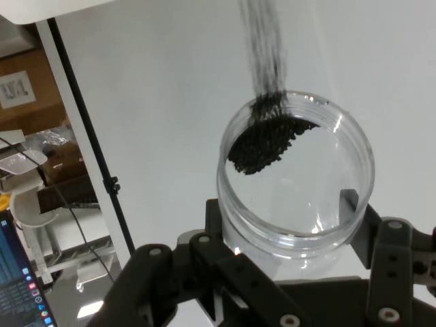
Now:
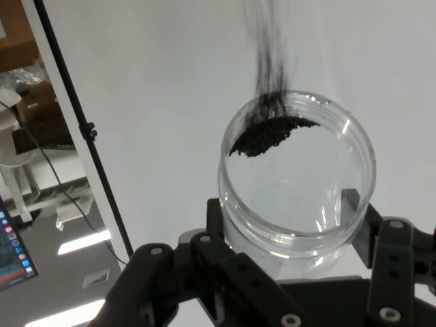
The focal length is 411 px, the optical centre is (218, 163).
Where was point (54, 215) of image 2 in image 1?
[74, 277]
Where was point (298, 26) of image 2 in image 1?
[311, 79]
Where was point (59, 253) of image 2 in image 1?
[79, 316]
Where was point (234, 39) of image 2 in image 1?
[249, 93]
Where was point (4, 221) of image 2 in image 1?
[28, 278]
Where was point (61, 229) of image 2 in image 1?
[81, 291]
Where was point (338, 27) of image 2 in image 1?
[350, 78]
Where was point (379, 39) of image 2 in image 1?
[391, 88]
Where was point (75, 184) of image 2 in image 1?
[95, 244]
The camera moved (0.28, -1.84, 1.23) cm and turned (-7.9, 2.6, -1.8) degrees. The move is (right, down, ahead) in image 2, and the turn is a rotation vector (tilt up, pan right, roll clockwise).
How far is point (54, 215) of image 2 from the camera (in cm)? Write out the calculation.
Same point in image 1: (74, 277)
Lens distortion: small
With the camera's turn undone = (74, 277) rotated by (7.9, -2.6, 1.8) degrees = (54, 214)
Shift in y = 214 - 215 = -1 px, too small to triangulate
Depth ~ 388.5 cm
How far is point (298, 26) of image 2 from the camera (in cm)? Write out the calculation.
Same point in image 1: (311, 79)
Lens distortion: small
With the camera's turn undone = (311, 79) rotated by (7.9, -2.6, 1.8) degrees = (298, 22)
Shift in y = 22 - 26 = -4 px, too small to triangulate
Depth ~ 110.5 cm
